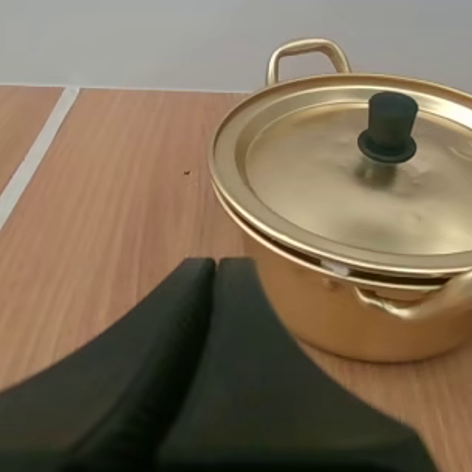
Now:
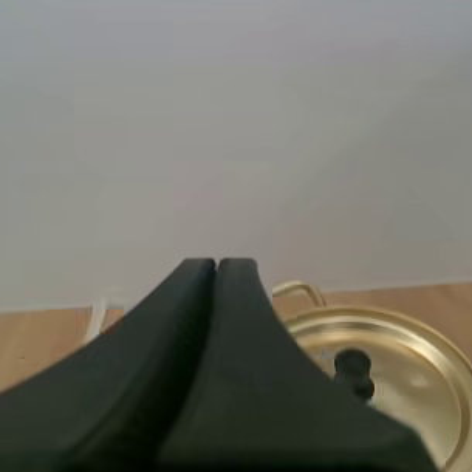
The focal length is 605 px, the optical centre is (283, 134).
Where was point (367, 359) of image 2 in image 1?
[412, 107]
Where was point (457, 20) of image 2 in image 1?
out of view
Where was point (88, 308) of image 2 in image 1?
[58, 90]
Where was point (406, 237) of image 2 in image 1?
[448, 35]
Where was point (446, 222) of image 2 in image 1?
out of view
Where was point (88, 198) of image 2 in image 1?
out of view
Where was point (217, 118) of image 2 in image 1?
out of view
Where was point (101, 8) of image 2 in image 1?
out of view
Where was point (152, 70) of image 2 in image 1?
out of view
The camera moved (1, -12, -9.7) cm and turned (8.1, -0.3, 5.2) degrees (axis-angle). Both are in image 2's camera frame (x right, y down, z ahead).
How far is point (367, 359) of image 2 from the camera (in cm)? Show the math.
Match in image 1: (412, 107)
Lens distortion: small
Corrected for the turn = (412, 107) rotated by (-8.1, 0.3, -5.2) degrees = (417, 181)
Shift in y = 181 − 359 = -178 px
Pixels from centre = 181 − 134 = 47 px
Depth = (focal length × move down − pixels from centre × move ahead) / shift = (605 × (-12) − 47 × (-9.7)) / (-178) = (-7260 − (-455.9)) / (-178) = -6804.1 / (-178) = 38.2 cm
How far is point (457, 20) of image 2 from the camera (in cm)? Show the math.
Match in image 1: out of view, so can't triangulate
Depth by eye ≈ 49.0 cm
